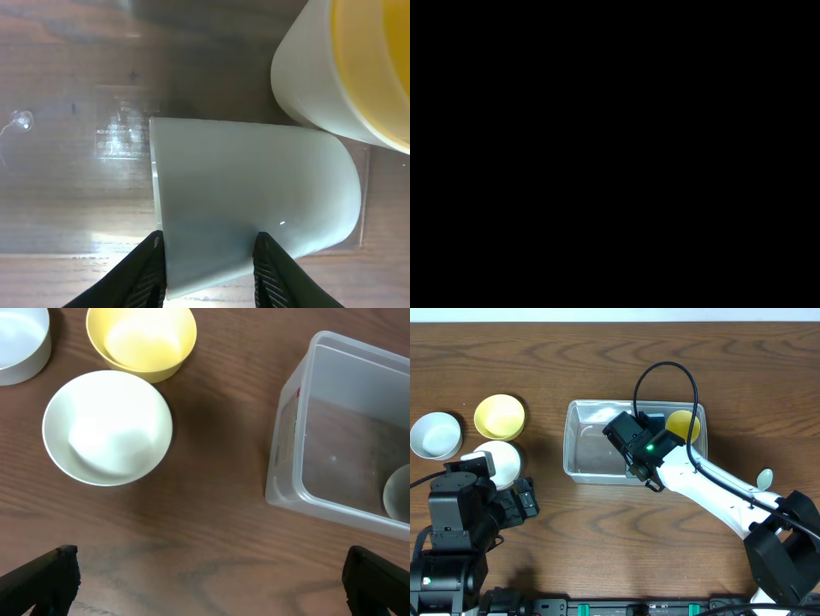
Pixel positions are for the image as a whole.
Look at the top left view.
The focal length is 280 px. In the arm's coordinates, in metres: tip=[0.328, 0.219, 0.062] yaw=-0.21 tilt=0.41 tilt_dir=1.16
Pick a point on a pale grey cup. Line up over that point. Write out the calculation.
Pale grey cup: pixel (254, 197)
Where the gripper would land: (207, 254)
Offset right in the image ≈ 0.019 m
Offset up in the image ≈ 0.018 m
Image right, in the arm's axes = (cos(yaw), sin(yaw)) = (cos(-0.21), sin(-0.21)) = (0.978, -0.208)
Image up, in the arm's axes = (-sin(yaw), cos(yaw)) = (0.208, 0.978)
Move = offset right × image right + offset up × image up = 0.019 × (0.978, -0.208) + 0.018 × (0.208, 0.978) = (0.022, 0.014) m
New position = tip + move = (0.328, 0.219) + (0.022, 0.014) = (0.350, 0.233) m
Distance to move = √(0.022² + 0.014²) = 0.026 m
Lined up before the move (within 0.02 m)? 0.026 ≥ 0.02, so no
